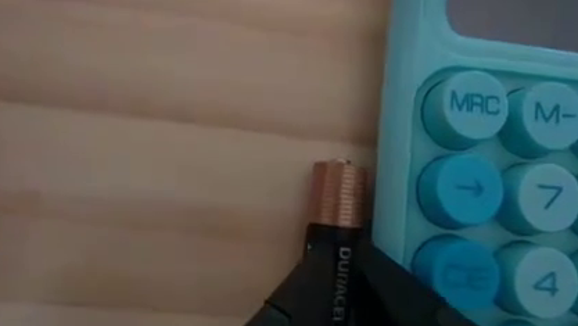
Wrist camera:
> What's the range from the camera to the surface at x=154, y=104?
4.6 in
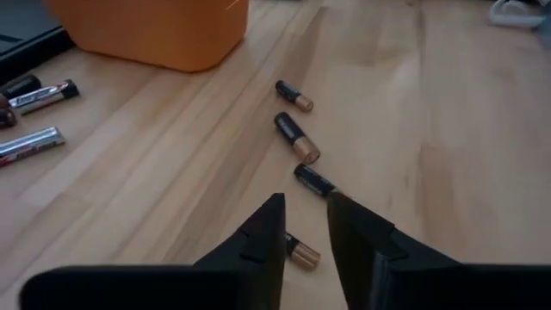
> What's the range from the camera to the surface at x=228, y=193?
7.4 in
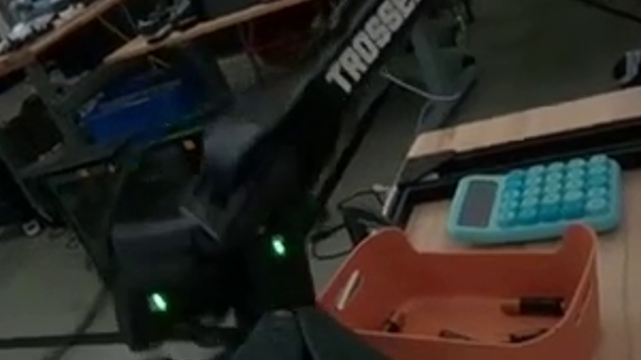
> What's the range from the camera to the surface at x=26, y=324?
113.3 in
